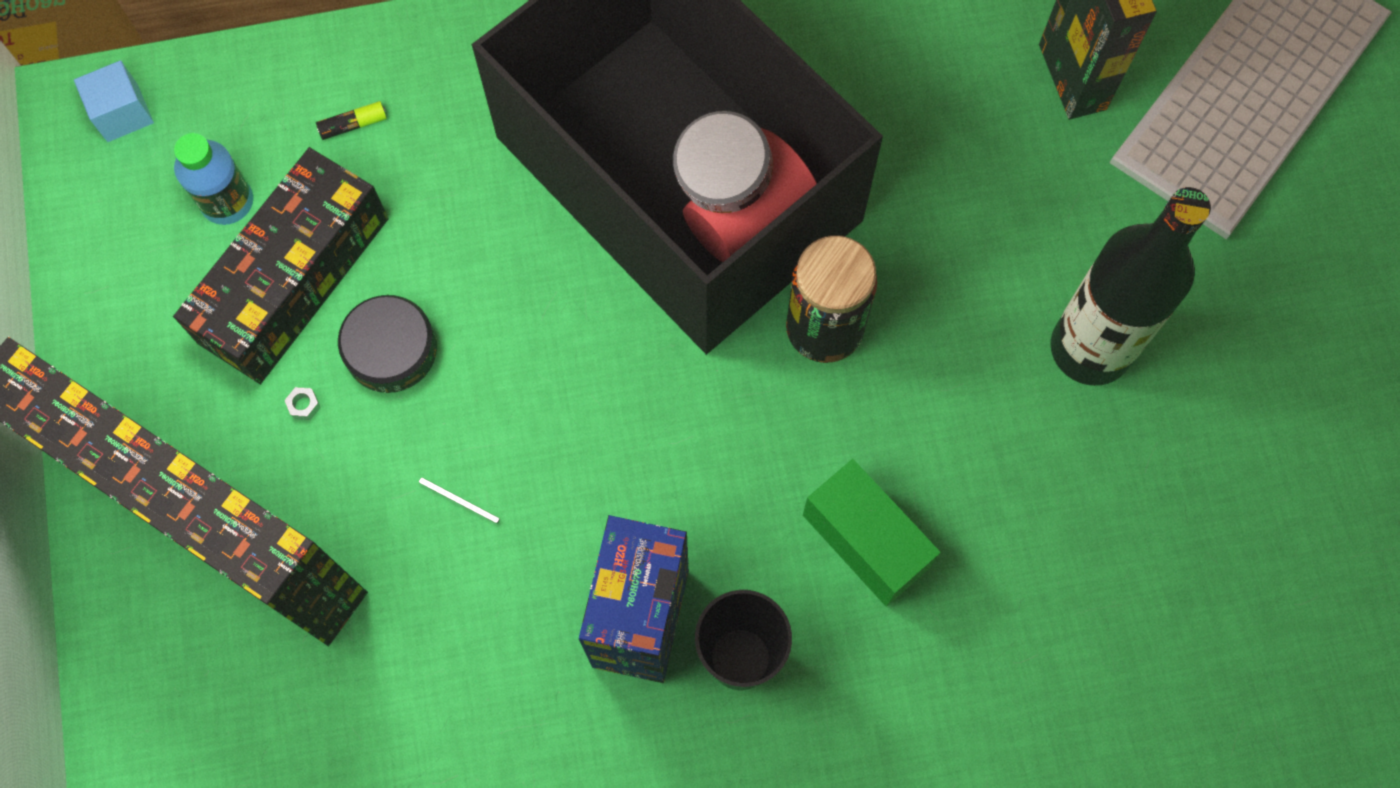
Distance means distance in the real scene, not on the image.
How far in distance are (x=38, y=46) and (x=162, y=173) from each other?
1012 mm

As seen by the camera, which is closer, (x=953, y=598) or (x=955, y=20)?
(x=953, y=598)

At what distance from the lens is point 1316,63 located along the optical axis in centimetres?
148.4

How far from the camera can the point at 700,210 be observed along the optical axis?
1369 millimetres

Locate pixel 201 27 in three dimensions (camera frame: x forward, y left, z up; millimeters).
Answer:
(2097, 679, 499)

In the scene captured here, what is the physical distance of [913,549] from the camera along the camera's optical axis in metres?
1.287

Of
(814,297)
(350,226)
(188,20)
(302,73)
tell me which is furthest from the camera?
(188,20)

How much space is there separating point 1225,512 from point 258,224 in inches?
35.30

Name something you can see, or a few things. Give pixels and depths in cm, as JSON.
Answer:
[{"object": "battery", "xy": [351, 120], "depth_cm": 146.7}, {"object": "bottle", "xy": [212, 179], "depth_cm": 137.9}]

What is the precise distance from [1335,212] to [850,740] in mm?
680

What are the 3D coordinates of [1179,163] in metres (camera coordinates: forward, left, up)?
(1.451, -0.452, 0.217)

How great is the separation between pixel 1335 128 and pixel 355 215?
93.1 centimetres

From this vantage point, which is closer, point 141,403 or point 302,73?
point 141,403

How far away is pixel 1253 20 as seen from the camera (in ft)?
4.930

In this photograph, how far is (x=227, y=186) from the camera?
4.584 ft

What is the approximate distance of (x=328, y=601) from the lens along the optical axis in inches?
49.58

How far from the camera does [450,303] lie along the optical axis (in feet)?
4.681

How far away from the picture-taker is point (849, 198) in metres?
1.360
